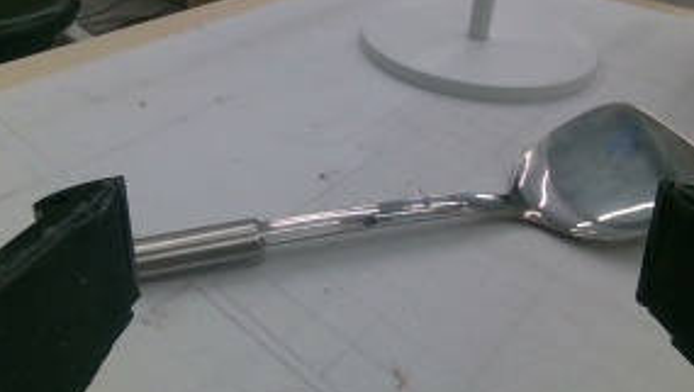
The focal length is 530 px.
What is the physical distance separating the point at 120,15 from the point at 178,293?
219.9 cm

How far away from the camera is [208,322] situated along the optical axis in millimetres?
234

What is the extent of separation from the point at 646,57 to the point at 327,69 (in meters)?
0.302

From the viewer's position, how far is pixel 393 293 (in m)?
0.253

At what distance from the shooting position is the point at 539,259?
0.276 metres

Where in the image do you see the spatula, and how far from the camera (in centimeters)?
(424, 208), 28.9 centimeters

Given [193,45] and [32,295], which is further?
[193,45]

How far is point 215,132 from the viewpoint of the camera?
1.161 feet

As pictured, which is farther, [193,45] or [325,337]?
[193,45]

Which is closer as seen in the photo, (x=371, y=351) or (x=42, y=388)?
(x=42, y=388)

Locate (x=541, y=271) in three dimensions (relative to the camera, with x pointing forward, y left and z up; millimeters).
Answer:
(270, -98, -38)

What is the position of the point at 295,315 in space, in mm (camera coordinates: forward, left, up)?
(240, 23, -53)

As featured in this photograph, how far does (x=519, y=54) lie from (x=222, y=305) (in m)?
0.339

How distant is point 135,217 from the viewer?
0.284m

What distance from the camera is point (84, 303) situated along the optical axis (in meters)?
0.073

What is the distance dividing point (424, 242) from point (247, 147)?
13.4 cm

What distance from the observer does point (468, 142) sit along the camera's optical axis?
361 millimetres

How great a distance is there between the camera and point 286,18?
525 mm
